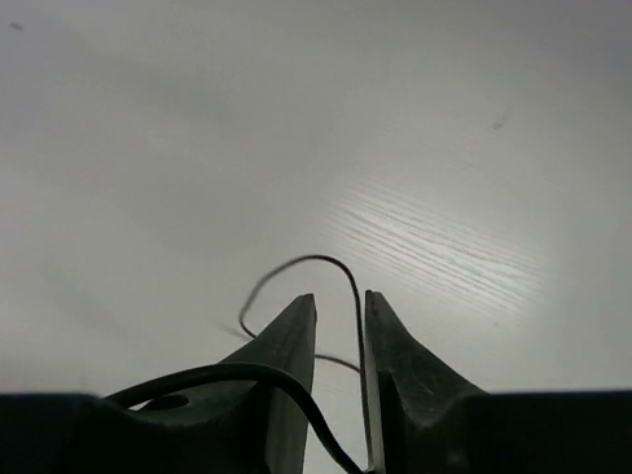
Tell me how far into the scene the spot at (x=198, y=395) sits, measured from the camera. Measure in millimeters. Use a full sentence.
Measured from the camera, the spot at (x=198, y=395) is 78 mm away.
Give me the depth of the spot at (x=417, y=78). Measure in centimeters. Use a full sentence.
The range from the camera to the spot at (x=417, y=78) is 42.8 cm.
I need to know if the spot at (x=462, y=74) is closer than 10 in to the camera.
nope
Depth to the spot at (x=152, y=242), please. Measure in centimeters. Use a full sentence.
Seen from the camera, the spot at (x=152, y=242) lies at a depth of 39.8 cm.
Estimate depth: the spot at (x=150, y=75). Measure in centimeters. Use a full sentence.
Looking through the camera, the spot at (x=150, y=75) is about 41.7 cm away.
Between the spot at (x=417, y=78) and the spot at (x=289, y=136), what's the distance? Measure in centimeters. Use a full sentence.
A straight line from the spot at (x=417, y=78) to the spot at (x=289, y=136) would be 12.1 cm long.
